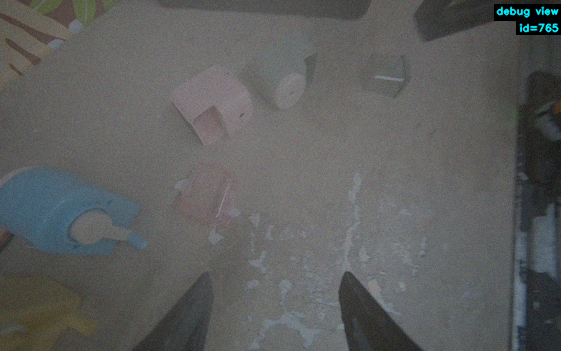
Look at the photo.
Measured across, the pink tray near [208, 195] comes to 6.4 cm.
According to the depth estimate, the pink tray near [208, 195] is 24.1 cm from the camera.
